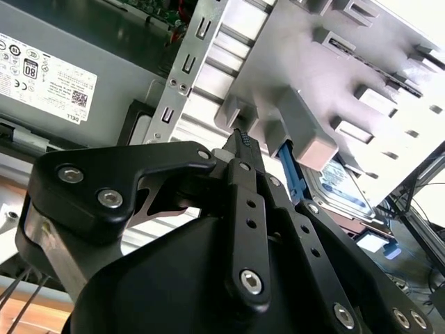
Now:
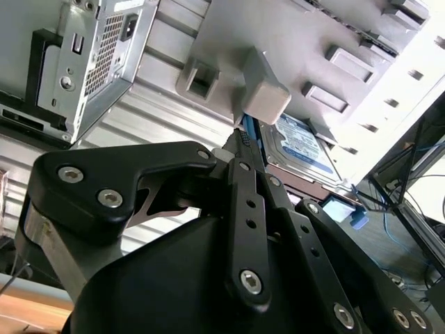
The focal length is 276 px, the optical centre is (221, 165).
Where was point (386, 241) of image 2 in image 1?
hidden
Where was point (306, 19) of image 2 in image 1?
[339, 63]
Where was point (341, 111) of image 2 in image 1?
[366, 143]
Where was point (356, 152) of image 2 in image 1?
[377, 176]
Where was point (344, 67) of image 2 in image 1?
[371, 105]
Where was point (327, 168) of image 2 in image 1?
[360, 202]
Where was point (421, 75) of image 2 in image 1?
[440, 109]
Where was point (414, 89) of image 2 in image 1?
[433, 121]
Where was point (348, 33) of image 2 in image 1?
[376, 75]
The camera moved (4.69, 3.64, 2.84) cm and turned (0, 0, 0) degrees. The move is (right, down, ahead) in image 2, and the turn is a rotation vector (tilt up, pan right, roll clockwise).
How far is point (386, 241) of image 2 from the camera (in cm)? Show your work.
Same point in image 1: hidden, so can't triangulate
Depth by eye ≈ 163.4 cm
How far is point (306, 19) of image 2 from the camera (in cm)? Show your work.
Same point in image 1: (339, 63)
Lens distortion: small
Without the rotation = (339, 63) rotated by (0, 0, 0) degrees = (339, 63)
Disparity in y = 63 - 19 = 44 px
Pixels from centre = 63 - 165 = -102 px
Depth = (focal length × move down - pixels from centre × move ahead) / disparity = (276 × 3.64 - (-102) × 2.84) / 44 = (1004.64 - (-289.68)) / 44 = 1294.32 / 44 = 29.4 cm
